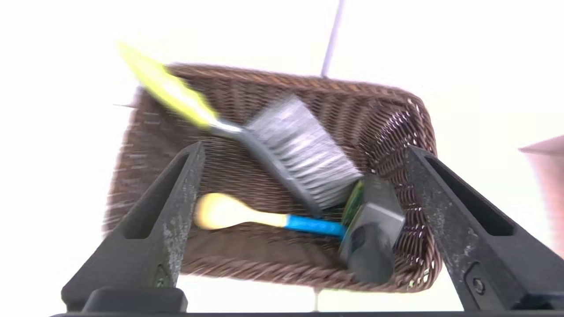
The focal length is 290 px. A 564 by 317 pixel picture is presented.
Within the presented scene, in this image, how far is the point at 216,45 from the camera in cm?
27.4

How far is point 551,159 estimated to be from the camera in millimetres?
389

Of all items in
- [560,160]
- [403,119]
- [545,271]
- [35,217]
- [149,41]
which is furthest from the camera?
[560,160]

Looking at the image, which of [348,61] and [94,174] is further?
[94,174]

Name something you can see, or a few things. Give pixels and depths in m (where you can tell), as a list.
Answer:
- grey brush (304, 145): 0.299 m
- blue-handled spoon (247, 216): 0.328 m
- black bottle (374, 237)

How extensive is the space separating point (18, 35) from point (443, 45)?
0.434 meters

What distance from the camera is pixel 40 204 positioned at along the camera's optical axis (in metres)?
0.350

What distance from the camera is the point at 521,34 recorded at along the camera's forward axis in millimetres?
222

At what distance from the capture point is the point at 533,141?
35.8cm

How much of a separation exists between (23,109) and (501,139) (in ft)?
2.138

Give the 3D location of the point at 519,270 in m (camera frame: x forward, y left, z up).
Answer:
(0.063, -0.053, -0.025)

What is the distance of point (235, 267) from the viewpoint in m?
0.234

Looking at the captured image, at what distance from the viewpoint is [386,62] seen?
267 mm

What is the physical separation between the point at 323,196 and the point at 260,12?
18.9 cm

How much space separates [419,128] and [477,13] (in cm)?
10.9

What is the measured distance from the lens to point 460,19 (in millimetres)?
215

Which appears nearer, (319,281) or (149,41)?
(319,281)

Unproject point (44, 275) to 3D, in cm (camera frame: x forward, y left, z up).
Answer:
(32.0, 27.0, -13.2)
